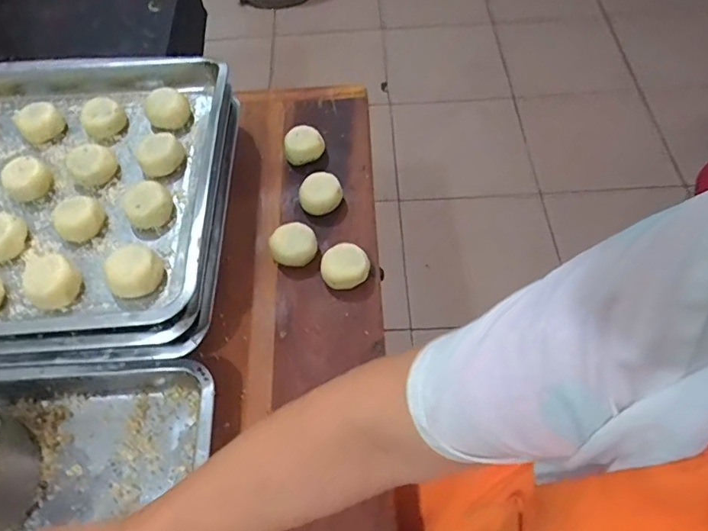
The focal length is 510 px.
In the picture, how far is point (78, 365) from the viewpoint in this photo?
50.7cm

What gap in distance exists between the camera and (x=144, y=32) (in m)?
0.930

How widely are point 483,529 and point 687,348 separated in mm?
317

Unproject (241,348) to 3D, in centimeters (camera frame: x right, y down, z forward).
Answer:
(-12.3, 9.1, 56.1)

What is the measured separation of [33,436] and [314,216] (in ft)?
1.270

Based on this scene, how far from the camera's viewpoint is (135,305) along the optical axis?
52.3 cm

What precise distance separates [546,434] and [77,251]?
0.519 m

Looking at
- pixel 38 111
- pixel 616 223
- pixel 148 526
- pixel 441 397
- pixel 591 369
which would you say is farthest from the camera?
pixel 616 223

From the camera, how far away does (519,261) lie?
4.898 ft

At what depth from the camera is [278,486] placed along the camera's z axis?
0.350 meters

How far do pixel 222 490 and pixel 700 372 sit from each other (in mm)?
298

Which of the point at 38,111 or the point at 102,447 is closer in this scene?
the point at 102,447

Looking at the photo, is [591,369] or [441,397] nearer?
[591,369]

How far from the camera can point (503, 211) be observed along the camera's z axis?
4.745ft

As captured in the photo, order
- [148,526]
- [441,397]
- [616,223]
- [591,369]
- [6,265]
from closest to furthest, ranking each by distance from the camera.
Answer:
[591,369] < [441,397] < [148,526] < [6,265] < [616,223]

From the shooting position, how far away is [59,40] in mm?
949

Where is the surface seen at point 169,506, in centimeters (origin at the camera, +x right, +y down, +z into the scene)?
(-13.0, 17.0, 36.1)

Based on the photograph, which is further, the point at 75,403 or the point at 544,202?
the point at 544,202

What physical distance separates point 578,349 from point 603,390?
19 millimetres

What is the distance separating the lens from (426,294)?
4.617ft

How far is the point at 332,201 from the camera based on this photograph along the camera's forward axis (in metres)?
0.645

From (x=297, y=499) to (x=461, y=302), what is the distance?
1.091 meters

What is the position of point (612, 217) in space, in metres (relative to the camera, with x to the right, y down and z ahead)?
(0.653, -0.121, 1.312)
